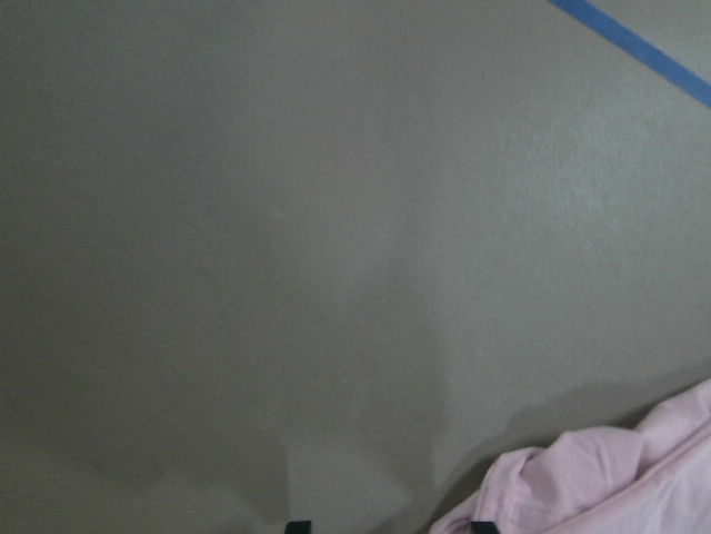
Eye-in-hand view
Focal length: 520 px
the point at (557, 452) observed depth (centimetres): 17.0
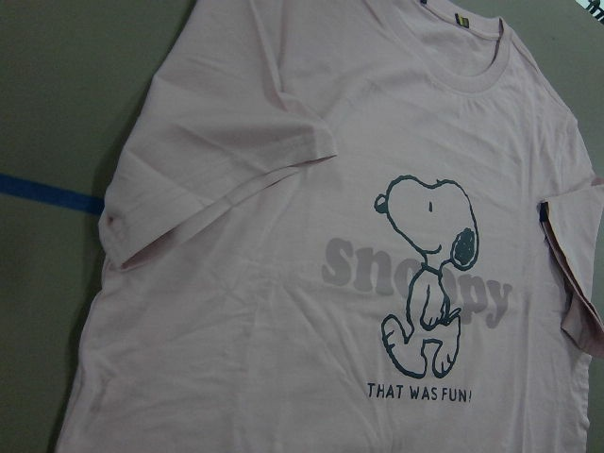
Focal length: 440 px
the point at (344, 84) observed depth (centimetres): 34.7
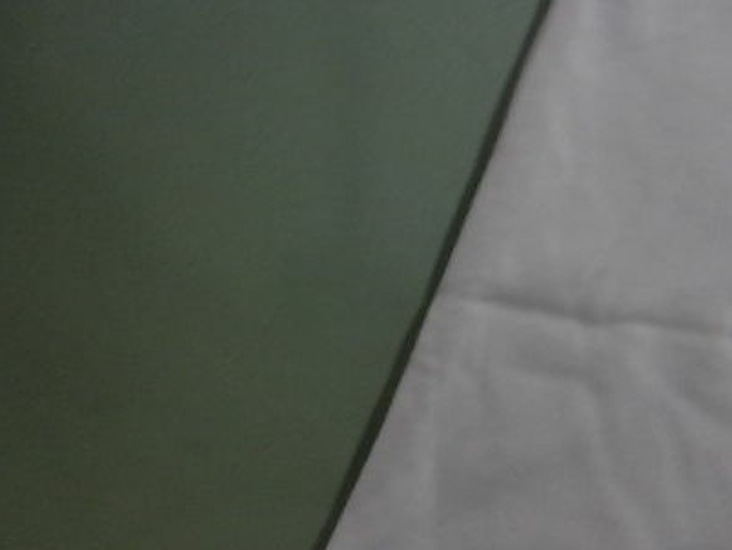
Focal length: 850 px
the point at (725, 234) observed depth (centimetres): 20.1
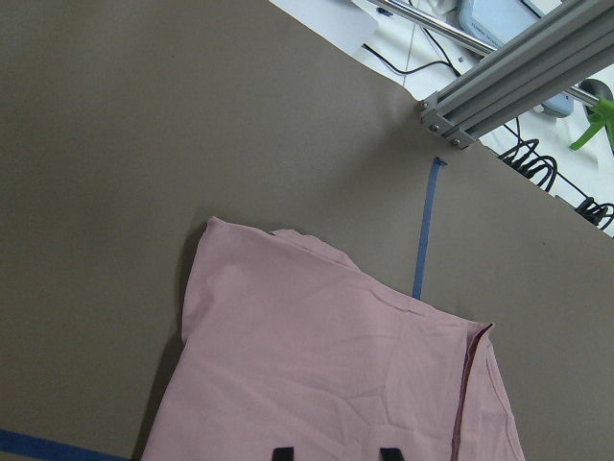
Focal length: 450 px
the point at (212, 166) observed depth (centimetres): 34.8
